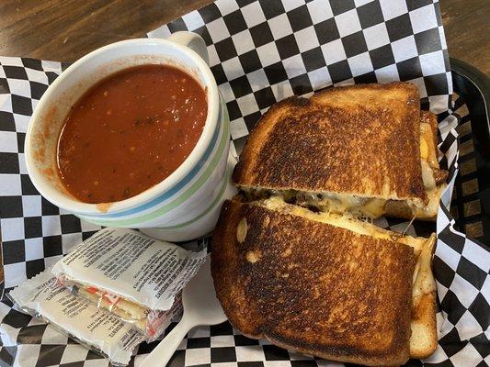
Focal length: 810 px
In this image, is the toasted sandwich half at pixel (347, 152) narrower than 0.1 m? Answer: Yes.
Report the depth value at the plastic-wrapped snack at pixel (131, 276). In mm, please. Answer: About 488 mm.
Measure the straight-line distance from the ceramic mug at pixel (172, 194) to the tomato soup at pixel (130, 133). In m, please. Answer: About 0.045 m.
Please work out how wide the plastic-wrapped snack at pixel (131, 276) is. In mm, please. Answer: About 52 mm.
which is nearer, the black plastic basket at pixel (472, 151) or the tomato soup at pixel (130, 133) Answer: The tomato soup.
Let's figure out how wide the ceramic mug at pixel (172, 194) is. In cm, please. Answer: About 11.0 cm.
